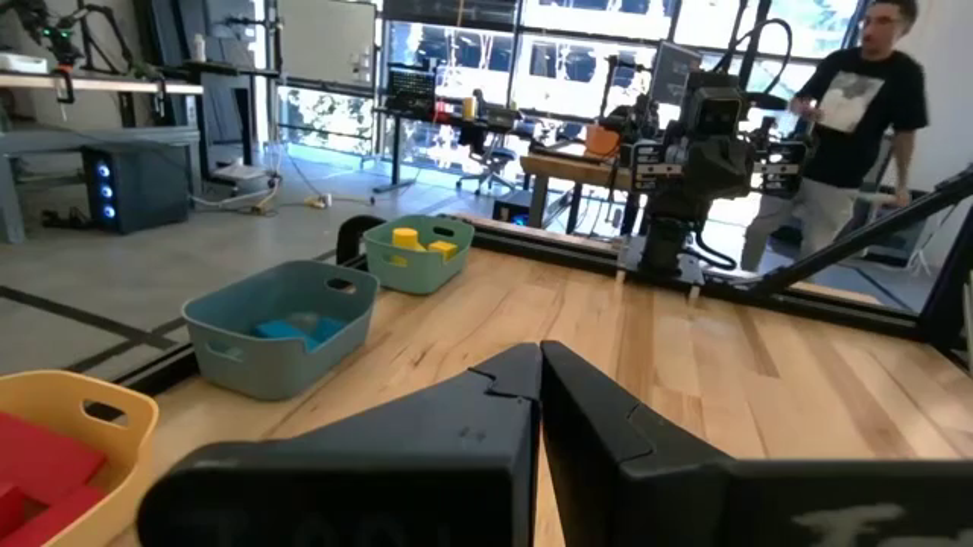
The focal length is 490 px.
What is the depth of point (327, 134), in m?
4.860
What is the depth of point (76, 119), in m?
3.207
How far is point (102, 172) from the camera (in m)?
2.830
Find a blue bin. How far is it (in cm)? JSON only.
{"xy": [262, 366], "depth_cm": 35.3}
